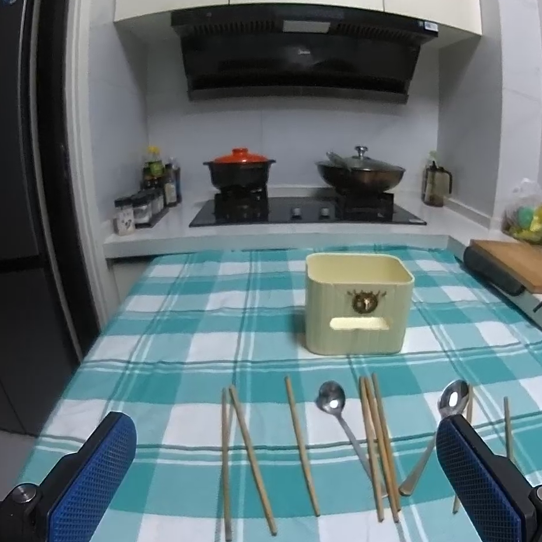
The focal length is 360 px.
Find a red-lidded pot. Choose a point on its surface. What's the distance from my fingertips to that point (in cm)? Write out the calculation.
Where the fingertips would meet: at (283, 408), depth ~ 13.1 cm
Red-lidded pot: at (243, 168), depth ~ 109.8 cm
Forward = object depth - fingertip depth = 109.8 - 13.1 = 96.7 cm
Right of the fingertips ~ -13.1 cm
Down from the fingertips ~ -50.5 cm
Total distance = sqrt(forward**2 + right**2 + down**2) = sqrt(96.7**2 + (-13.1)**2 + (-50.5)**2) = 109.9 cm
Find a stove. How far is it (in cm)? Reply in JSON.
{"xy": [252, 205], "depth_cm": 116.1}
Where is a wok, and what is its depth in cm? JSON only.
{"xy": [360, 174], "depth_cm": 108.0}
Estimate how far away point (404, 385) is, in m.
0.491
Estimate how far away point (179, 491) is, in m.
0.336
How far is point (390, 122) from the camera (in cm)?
133.7
